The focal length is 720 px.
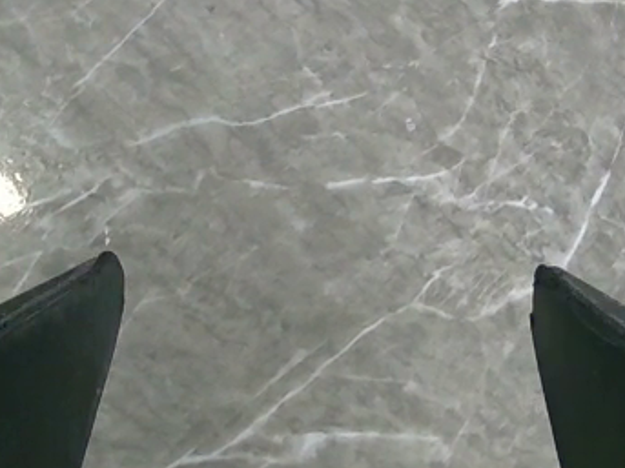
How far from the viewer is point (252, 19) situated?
1.162 feet

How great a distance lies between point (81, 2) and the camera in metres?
0.314

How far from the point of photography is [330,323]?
0.370 metres

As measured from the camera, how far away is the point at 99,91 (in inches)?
12.47

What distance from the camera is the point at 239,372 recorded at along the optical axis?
34.5cm

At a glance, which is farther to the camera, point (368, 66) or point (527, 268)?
point (527, 268)

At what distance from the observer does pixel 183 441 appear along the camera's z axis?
13.01 inches

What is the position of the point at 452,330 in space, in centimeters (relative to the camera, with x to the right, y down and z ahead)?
(8.1, 5.5, 40.9)

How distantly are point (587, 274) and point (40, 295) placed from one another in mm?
414

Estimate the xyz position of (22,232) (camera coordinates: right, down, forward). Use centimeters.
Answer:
(-11.9, -0.1, 30.1)

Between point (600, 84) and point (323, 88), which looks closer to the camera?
point (323, 88)

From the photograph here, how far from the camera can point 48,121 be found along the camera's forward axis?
306mm

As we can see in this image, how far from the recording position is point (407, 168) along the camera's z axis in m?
0.397

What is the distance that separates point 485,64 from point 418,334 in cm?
17.0

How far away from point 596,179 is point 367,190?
0.189 meters

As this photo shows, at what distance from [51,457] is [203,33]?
258 millimetres

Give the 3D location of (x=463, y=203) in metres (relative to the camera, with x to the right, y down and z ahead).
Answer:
(0.089, -0.018, 0.417)

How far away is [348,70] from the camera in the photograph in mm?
381

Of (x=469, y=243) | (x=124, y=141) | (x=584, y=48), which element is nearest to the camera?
(x=124, y=141)

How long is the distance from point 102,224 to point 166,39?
91 mm

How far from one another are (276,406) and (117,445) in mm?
76

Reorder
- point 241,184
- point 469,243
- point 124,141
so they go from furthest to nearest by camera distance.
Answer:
point 469,243, point 241,184, point 124,141

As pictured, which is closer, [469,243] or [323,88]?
[323,88]
